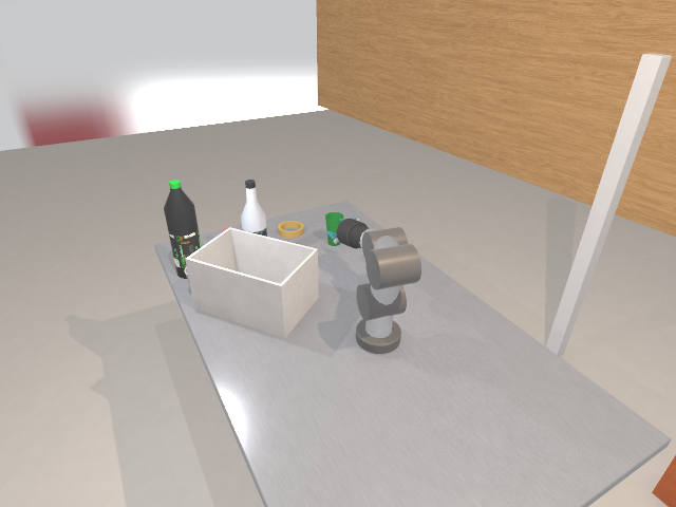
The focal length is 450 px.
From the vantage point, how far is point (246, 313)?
122.4cm

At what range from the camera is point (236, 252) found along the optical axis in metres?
1.411

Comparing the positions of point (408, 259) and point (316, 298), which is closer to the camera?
point (408, 259)

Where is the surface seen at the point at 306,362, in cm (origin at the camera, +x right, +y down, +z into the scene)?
(-7.8, 27.3, 113.3)

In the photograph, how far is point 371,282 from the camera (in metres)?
1.043

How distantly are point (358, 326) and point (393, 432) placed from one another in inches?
12.11

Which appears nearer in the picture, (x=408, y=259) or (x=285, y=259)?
(x=408, y=259)

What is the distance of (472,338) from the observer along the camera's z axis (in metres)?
1.217

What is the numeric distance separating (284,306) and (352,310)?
0.236 meters

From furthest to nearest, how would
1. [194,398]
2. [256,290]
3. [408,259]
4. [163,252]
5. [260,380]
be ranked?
[194,398], [163,252], [256,290], [260,380], [408,259]

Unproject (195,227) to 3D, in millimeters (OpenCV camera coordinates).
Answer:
(-433, -79, 1386)

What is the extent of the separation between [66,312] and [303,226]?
62.81 inches

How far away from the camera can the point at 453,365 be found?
1.130 m

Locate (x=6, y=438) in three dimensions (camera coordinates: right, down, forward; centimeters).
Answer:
(-129.9, 72.7, 178.3)

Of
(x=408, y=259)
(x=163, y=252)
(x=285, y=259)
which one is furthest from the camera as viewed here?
(x=163, y=252)

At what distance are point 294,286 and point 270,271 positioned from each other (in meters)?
0.220

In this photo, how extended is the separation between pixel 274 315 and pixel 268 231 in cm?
59.3

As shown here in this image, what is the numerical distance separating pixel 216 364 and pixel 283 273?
353mm

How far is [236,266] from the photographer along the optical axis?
1440 millimetres

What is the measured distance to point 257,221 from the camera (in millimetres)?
1383

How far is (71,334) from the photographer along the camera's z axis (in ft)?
7.565

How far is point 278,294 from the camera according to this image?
1.138 metres

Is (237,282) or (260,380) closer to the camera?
(260,380)
